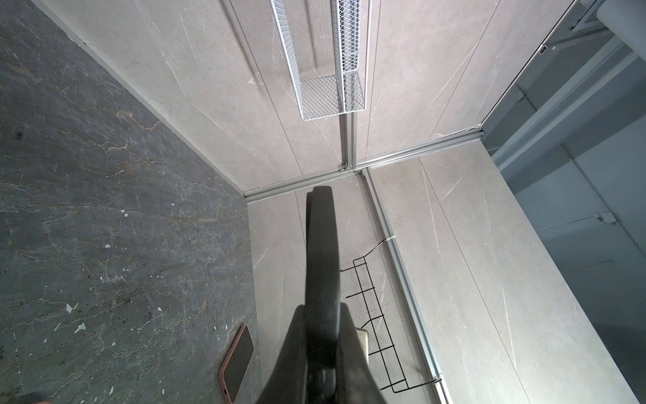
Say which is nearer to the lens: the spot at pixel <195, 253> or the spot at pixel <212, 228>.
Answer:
Looks like the spot at pixel <195, 253>.
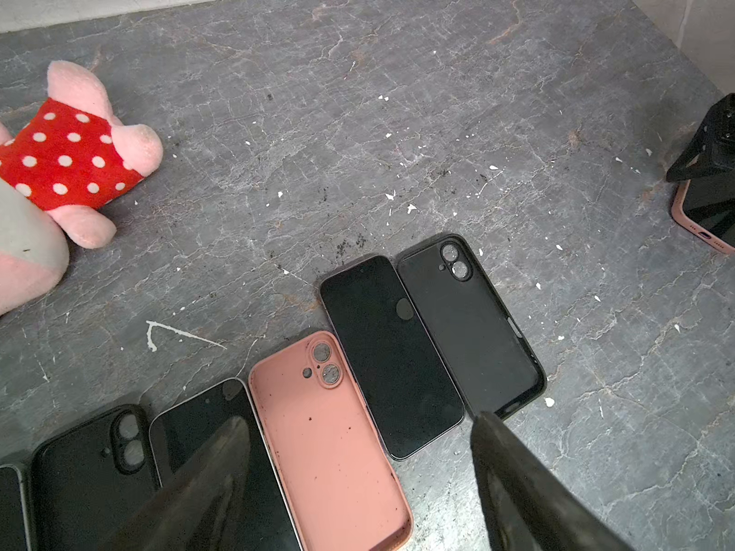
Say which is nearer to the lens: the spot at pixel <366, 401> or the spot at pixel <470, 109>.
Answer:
Looks like the spot at pixel <366, 401>.
